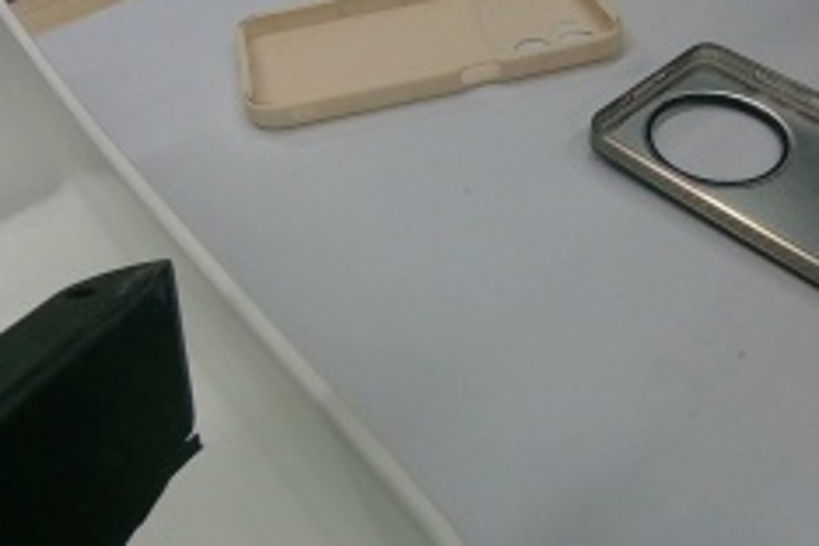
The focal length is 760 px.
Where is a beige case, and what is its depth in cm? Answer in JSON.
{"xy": [400, 47], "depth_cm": 35.2}
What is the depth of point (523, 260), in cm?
25.4
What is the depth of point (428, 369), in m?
0.224
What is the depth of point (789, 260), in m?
0.249
